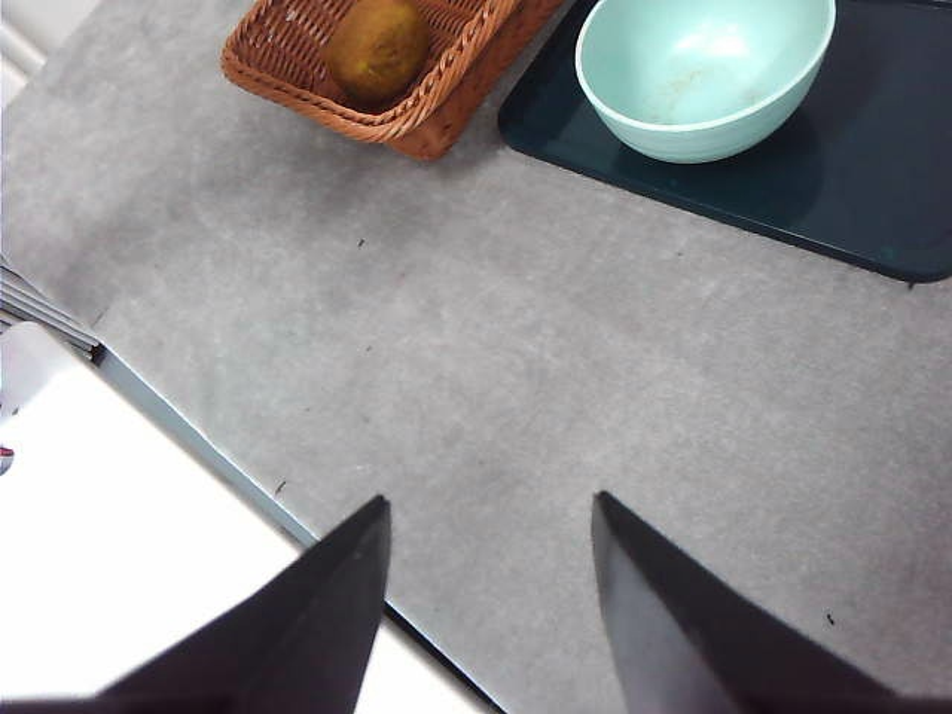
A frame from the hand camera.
Query: To aim at the wicker basket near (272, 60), where should the TCP go, across and up or down? Use a full sentence.
Result: To line the gripper up with the wicker basket, it should move 150 millimeters left and 94 millimeters up.
Query: how far is the bowl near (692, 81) off the gripper line vertically in the hand cam
Use a full sentence.
Result: In end-effector coordinates, the vertical delta from the gripper's pointing axis to the bowl is 79 millimeters up.
Query: Where does the black tray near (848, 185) sit laterally compared with the fingertips? Use a full sentence.
Result: The lateral offset of the black tray from the gripper fingertips is 173 millimeters right.
